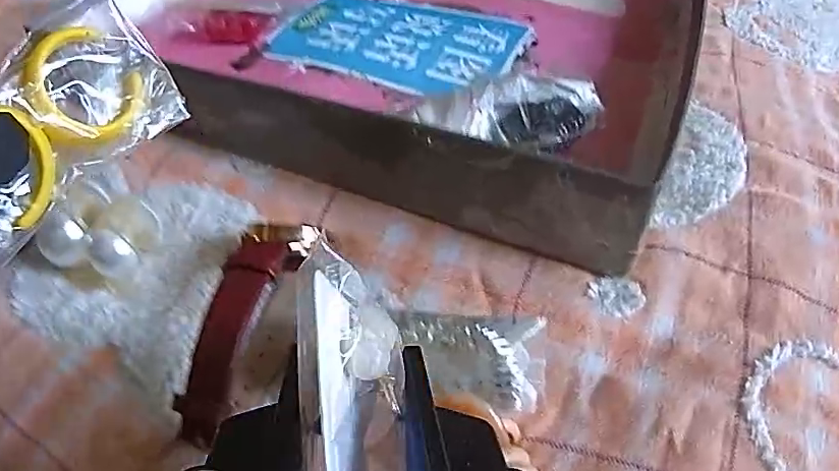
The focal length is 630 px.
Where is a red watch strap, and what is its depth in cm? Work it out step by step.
Pixel: (255, 266)
Opposite edges: (181, 429), (274, 241)
Apparent span = sqrt((274 - 181)^2 + (429 - 241)^2) = 210 px
Actual span ≈ 6.3 cm
Depth = focal length * actual span / apparent span = 630 * 6.3 / 210 = 18.9 cm
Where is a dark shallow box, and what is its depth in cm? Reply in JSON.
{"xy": [576, 207], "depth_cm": 18.3}
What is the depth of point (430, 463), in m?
0.085
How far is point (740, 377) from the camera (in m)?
0.158
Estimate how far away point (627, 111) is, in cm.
25.4
